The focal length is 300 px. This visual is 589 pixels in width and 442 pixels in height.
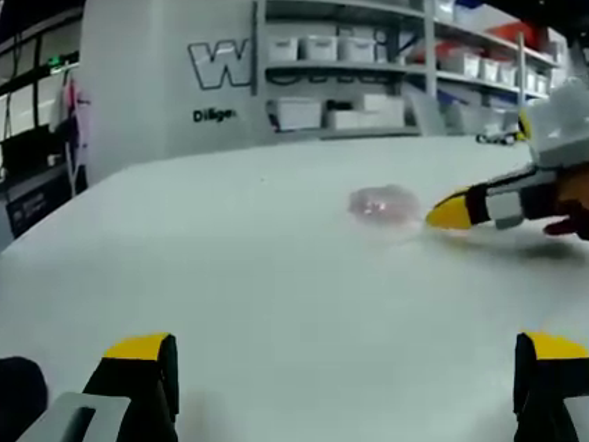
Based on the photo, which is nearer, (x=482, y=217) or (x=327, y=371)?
(x=327, y=371)

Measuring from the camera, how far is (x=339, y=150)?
0.887 metres

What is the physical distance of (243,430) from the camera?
109mm

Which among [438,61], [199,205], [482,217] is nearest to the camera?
[482,217]

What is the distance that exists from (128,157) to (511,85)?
13.913 feet

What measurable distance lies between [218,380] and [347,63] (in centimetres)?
253.2

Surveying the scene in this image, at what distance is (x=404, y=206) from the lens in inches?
13.12

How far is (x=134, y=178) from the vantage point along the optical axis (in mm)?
750

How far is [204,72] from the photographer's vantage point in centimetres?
243.2

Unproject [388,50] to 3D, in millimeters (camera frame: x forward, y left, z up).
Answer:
(2772, -976, 1899)

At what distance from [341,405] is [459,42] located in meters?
3.891

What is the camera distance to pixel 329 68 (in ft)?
8.582

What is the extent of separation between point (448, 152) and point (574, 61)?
4719 mm

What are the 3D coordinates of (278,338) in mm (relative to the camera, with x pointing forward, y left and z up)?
(170, 12, -71)

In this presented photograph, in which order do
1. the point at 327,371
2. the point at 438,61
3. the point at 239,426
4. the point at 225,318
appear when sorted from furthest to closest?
the point at 438,61 → the point at 225,318 → the point at 327,371 → the point at 239,426

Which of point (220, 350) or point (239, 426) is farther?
point (220, 350)

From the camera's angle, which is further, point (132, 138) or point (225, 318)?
point (132, 138)

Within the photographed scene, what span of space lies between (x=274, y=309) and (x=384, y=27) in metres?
3.412

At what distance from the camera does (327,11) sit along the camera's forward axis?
220.2 cm

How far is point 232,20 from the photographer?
2.310 metres

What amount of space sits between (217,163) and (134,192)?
0.956ft

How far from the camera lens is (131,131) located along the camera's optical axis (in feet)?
7.609

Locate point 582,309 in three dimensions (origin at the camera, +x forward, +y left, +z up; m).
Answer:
(0.128, -0.201, -0.069)
